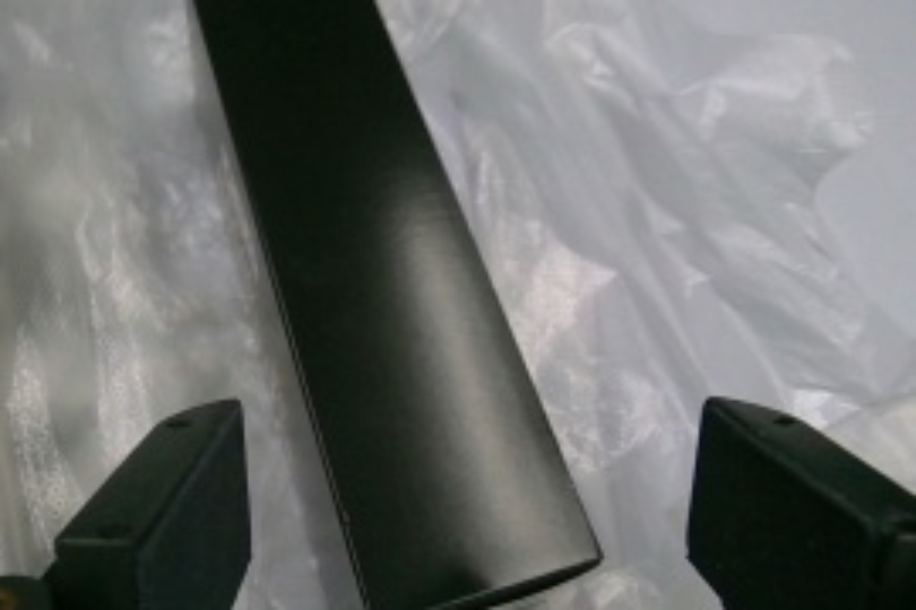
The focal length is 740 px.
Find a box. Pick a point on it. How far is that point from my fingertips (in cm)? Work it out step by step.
Where the fingertips would meet: pixel (464, 439), depth ~ 11.2 cm
Box: pixel (402, 313), depth ~ 15.7 cm
Ahead = object depth - fingertip depth = 15.7 - 11.2 = 4.5 cm
Right of the fingertips ~ -1.0 cm
Down from the fingertips ~ -2.4 cm
Straight-line distance = sqrt(ahead**2 + right**2 + down**2) = sqrt(4.5**2 + (-1.0)**2 + (-2.4)**2) = 5.2 cm
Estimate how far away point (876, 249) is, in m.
0.28
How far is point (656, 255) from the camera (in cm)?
20.5
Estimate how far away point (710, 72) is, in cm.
23.8
